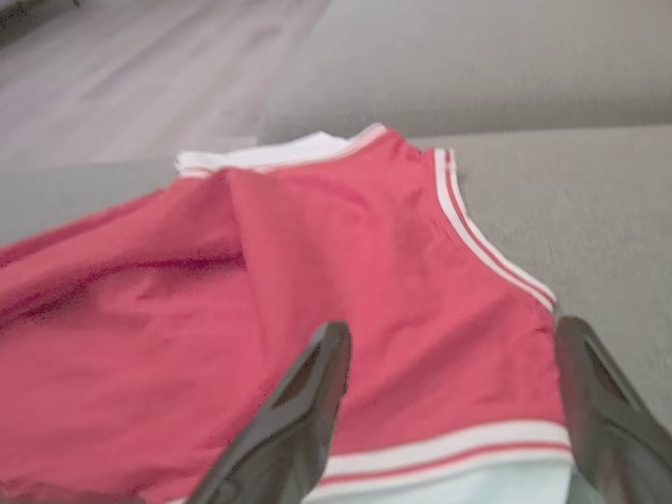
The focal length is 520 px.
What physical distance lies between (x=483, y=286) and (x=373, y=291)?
5.6cm

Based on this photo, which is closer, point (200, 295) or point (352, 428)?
point (352, 428)

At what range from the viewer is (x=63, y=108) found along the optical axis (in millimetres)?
1795

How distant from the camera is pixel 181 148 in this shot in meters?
1.408

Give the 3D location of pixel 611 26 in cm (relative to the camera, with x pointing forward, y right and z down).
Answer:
(58.6, 32.4, -27.1)

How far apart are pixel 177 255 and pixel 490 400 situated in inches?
7.31

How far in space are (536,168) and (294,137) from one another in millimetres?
327

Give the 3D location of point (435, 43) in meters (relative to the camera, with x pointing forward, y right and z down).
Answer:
(0.625, 0.118, -0.247)

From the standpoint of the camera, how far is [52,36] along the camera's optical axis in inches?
100.30

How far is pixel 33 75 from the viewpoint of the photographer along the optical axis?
2.116 m

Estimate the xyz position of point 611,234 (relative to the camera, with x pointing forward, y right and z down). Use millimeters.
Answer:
(277, 157, -11)

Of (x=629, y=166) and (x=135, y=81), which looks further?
(x=135, y=81)

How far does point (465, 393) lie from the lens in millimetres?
209

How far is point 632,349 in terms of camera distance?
0.215 meters

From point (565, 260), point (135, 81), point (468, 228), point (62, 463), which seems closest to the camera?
point (62, 463)

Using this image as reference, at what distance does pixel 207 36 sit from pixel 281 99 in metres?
1.676

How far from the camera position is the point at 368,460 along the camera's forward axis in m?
0.200

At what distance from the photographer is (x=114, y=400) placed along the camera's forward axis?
25.2cm

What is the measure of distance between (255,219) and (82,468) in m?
0.141

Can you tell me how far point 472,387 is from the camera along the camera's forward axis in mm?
210

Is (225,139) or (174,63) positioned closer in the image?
(225,139)

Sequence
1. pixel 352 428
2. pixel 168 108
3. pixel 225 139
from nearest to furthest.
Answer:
pixel 352 428, pixel 225 139, pixel 168 108

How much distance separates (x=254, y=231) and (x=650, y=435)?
0.812 ft
